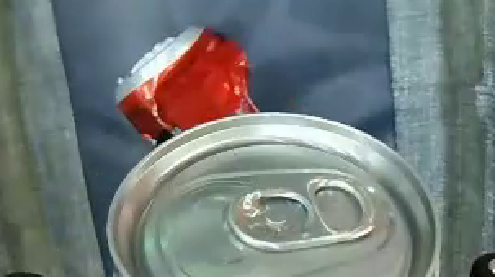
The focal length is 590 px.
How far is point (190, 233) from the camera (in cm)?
10.3
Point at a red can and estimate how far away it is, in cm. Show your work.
Pixel: (188, 83)
Edges: (119, 101), (247, 62)
Size in the image = √((247 − 119)² + (101 − 62)²) = 134 px
True size ≈ 5.8 cm
Distance = focal length × true size / size in the image = 590 × 5.8 / 134 = 25.5 cm
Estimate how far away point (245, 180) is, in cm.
11.1
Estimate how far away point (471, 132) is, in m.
0.252
